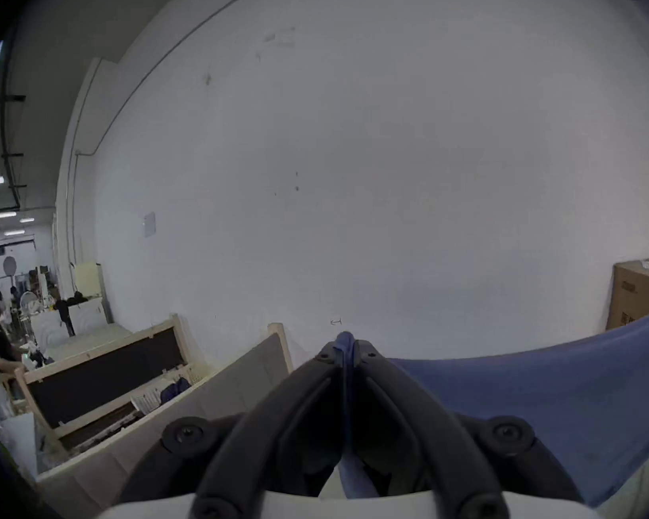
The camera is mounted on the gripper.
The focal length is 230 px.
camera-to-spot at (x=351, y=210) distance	80.2 cm
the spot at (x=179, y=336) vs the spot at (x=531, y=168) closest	the spot at (x=531, y=168)
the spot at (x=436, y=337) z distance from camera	74.2 cm
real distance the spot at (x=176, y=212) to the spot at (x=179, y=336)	81.2 cm
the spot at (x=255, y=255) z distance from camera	100.2 cm
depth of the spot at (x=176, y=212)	122.0 cm
